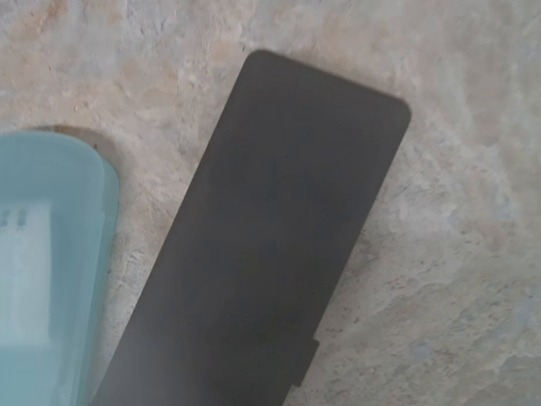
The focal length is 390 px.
distance camera the point at (192, 156)
I need it in inches. Reply in plain English.
7.7 inches or so.
distance camera the point at (359, 63)
I need it in inches. Reply in plain English.
7.8 inches or so.
distance camera the point at (234, 156)
I need it in inches. Reply in plain English.
6.5 inches or so.
